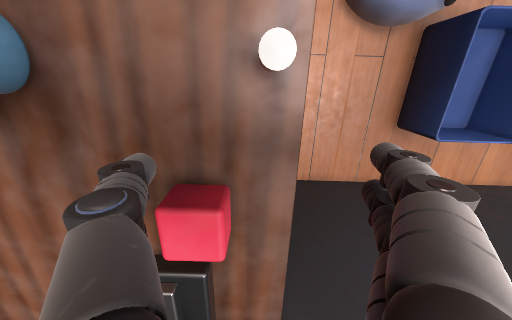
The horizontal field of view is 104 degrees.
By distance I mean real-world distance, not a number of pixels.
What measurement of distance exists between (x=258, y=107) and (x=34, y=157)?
0.765 ft

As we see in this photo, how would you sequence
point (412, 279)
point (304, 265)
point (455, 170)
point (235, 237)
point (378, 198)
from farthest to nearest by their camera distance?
point (455, 170)
point (304, 265)
point (235, 237)
point (378, 198)
point (412, 279)

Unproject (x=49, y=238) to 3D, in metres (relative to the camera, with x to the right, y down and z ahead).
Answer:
(-0.250, 0.095, 0.243)

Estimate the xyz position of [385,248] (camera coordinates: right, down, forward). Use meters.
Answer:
(0.063, 0.043, 0.097)

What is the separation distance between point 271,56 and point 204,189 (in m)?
0.13

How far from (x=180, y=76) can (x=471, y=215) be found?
0.20 metres

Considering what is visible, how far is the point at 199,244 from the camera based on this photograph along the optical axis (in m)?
0.18

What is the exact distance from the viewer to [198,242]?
0.586 feet

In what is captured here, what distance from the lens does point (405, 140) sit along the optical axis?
1119 mm

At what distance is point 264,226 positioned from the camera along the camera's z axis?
0.23 metres

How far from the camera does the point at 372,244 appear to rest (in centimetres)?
74.2

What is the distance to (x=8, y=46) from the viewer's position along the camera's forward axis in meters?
0.15

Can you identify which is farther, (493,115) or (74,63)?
(493,115)

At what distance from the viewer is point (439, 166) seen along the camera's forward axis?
1174mm

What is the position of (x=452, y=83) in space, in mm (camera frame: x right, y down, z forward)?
(762, -297, 778)

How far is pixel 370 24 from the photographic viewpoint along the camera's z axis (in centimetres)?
92.0

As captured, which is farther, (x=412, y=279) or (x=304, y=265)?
(x=304, y=265)

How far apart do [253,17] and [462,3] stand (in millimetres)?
1306

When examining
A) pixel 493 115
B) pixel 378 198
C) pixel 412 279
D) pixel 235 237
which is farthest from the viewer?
pixel 493 115

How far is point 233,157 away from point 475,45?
1.39 metres

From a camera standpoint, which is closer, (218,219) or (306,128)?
(218,219)

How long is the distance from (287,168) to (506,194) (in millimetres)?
1646

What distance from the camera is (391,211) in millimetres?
117
